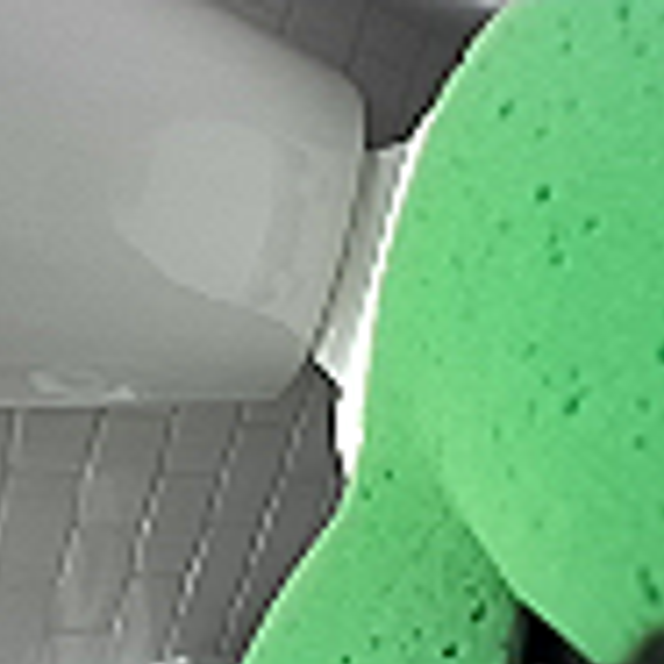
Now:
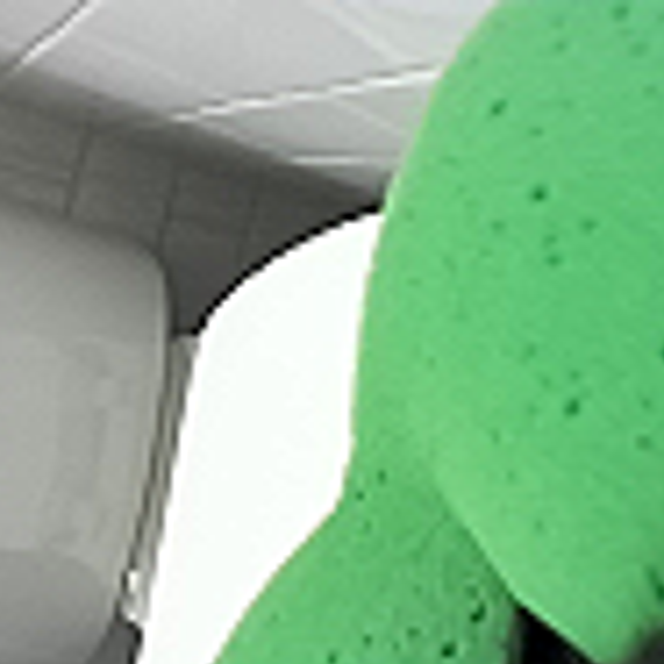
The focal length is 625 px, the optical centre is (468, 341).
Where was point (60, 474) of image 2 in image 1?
[280, 241]
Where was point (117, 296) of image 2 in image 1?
[327, 107]
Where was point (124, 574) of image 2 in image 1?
[318, 328]
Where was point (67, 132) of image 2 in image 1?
out of view
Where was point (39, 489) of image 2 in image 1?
[266, 249]
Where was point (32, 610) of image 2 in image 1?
[250, 341]
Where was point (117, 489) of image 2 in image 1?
[316, 261]
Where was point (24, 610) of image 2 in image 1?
[246, 339]
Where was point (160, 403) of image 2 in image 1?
[354, 202]
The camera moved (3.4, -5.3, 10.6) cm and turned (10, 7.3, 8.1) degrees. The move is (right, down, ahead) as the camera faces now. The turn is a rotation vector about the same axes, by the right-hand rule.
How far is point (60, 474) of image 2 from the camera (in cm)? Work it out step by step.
In image 1: (280, 241)
Lens distortion: small
With the camera's turn undone = (280, 241) rotated by (-10, -7.3, -8.1) degrees = (186, 383)
Parallax in x = 186 − 60 = 126 px
Pixels from centre = 186 − 468 = -282 px
Depth = (focal length × move right − pixels from centre × move ahead) ÷ parallax = (625 × 3.4 − (-282) × 10.6) ÷ 126 = (2125 − (-2989.2)) ÷ 126 = 5114.2 ÷ 126 = 40.6 cm
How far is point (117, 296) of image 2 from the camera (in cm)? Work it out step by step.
In image 1: (327, 107)
Lens distortion: small
With the camera's turn undone = (327, 107) rotated by (-10, -7.3, -8.1) degrees = (225, 245)
Parallax in x = 225 − 117 = 108 px
Pixels from centre = 225 − 468 = -243 px
Depth = (focal length × move right − pixels from centre × move ahead) ÷ parallax = (625 × 3.4 − (-243) × 10.6) ÷ 108 = (2125 − (-2575.8)) ÷ 108 = 4700.8 ÷ 108 = 43.5 cm
